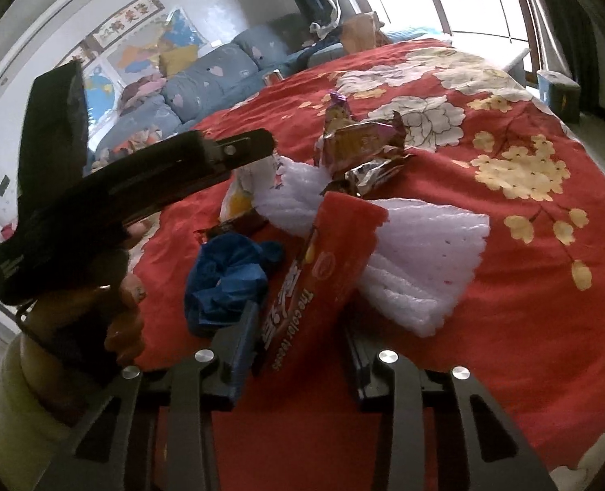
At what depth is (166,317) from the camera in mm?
183

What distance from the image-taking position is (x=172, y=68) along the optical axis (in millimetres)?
1812

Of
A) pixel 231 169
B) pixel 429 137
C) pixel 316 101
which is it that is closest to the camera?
pixel 231 169

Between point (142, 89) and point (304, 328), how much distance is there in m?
2.756

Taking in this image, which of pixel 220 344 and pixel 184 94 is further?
pixel 184 94

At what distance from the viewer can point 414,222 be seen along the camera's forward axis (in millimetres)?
106

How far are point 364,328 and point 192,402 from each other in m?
0.070

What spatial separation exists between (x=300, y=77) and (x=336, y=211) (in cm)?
55.7

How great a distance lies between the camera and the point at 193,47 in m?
1.832

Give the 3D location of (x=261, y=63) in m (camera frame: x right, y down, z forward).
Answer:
(-0.403, -1.869, 2.044)

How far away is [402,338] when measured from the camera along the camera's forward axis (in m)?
0.102

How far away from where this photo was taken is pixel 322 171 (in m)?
0.153

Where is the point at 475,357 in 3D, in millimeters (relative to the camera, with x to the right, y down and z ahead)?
(74, 47, 80)

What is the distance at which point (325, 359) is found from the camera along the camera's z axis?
0.109 meters

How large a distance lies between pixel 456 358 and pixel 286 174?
147 millimetres

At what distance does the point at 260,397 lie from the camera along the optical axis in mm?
110

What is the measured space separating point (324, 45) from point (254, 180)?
206.6cm

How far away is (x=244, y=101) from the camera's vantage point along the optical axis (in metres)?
0.627

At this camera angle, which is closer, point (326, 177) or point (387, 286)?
point (387, 286)

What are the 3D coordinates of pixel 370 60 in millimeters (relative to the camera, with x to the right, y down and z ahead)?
(141, -376, 391)

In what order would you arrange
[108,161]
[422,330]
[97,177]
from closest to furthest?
[97,177] → [422,330] → [108,161]

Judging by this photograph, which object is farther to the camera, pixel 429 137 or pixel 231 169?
pixel 429 137

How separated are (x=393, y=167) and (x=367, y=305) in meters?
0.092
